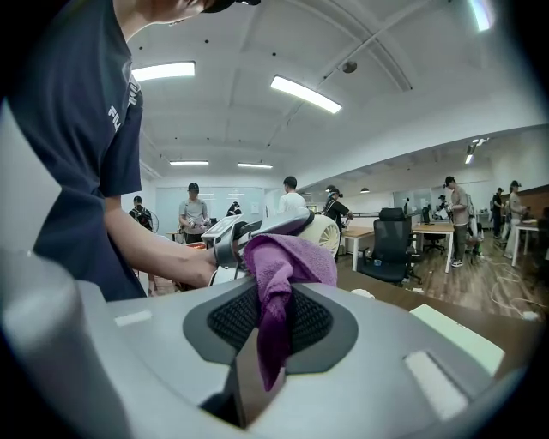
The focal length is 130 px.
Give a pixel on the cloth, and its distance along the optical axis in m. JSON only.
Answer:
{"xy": [280, 266], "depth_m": 0.094}

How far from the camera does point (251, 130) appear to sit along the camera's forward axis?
3.651m

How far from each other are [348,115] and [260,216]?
191.39 inches

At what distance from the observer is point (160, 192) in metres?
4.136

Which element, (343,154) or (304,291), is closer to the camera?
(304,291)

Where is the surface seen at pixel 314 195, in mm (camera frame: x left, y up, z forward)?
(-1887, 905, 5952)

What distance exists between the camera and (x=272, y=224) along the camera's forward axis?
155 millimetres

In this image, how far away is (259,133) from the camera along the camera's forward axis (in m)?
3.831

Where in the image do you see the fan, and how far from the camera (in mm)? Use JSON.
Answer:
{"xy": [331, 234], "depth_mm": 160}

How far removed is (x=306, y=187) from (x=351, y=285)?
463.3cm

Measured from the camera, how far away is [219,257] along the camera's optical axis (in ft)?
0.511

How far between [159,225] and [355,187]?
8.029 m

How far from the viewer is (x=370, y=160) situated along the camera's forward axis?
2471 millimetres

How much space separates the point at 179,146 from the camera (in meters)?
3.745

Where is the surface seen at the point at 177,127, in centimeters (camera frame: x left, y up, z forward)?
(287.7, 259.0, 289.1)

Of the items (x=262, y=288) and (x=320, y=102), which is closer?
(x=262, y=288)

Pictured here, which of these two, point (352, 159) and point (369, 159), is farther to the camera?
point (352, 159)

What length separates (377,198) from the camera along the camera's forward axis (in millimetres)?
4180

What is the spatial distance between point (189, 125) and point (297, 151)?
13.198ft
